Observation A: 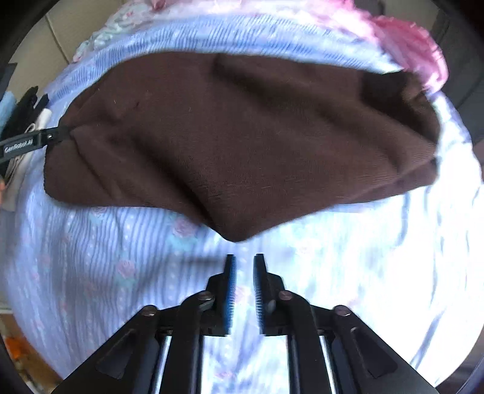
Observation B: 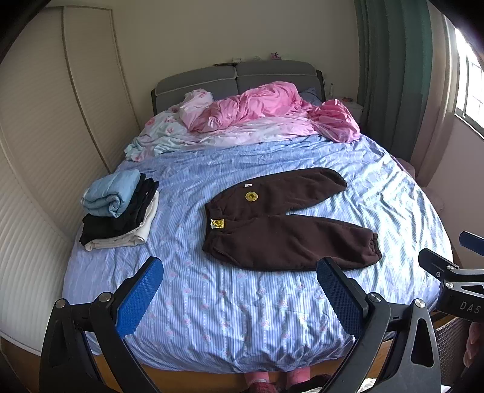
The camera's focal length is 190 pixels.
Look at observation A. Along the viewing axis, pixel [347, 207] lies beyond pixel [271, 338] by 3.1 cm.
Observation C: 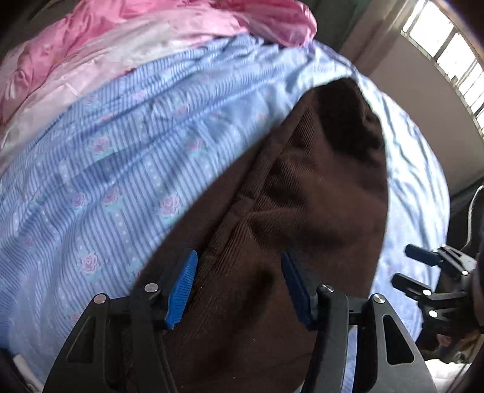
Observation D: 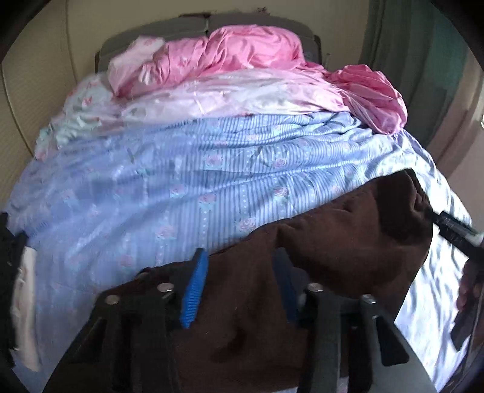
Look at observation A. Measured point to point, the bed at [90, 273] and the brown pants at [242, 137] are 19.2 cm apart.
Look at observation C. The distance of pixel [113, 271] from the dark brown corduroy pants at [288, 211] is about 16.5 cm.
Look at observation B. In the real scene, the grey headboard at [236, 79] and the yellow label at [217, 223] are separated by 173.1 cm, point to point.
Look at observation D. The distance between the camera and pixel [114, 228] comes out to 22.4 cm.
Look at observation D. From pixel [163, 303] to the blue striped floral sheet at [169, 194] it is 22.1 cm.
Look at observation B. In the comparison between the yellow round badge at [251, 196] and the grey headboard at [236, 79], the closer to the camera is the yellow round badge.
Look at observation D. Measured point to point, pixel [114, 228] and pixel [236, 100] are 34.4 cm apart.
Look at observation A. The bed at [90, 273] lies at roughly 13.1 cm from the camera.
